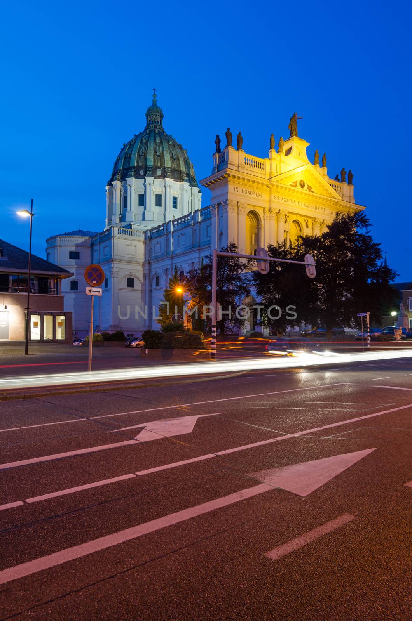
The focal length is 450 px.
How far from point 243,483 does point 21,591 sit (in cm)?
268

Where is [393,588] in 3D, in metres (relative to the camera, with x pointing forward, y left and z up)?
(3.09, -1.28, -1.89)

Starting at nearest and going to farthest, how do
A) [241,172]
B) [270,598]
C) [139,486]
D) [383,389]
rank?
[270,598] < [139,486] < [383,389] < [241,172]

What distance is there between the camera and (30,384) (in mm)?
13633

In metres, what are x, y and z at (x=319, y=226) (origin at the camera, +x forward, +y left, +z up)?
(67.12, -16.80, 12.38)

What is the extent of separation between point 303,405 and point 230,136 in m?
51.2

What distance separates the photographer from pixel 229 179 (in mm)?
56188

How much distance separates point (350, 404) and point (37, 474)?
754 cm

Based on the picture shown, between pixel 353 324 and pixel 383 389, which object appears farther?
pixel 353 324

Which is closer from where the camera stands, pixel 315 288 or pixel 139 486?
pixel 139 486

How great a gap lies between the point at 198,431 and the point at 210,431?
21 cm

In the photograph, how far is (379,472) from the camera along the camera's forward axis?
5590 millimetres

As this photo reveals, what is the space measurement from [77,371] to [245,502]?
47.3 ft

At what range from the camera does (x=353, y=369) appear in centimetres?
2075

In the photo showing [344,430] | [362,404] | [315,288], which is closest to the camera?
[344,430]

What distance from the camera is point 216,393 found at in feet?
41.7

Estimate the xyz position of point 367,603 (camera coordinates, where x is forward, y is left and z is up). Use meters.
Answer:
(2.93, -1.04, -1.89)

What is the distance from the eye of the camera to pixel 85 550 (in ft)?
11.7

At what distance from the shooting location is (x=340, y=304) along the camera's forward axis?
4059cm

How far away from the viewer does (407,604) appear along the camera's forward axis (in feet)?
9.64

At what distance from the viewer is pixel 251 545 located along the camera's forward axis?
3.65m

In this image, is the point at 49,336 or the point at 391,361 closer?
the point at 391,361

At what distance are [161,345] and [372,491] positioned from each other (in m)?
22.1
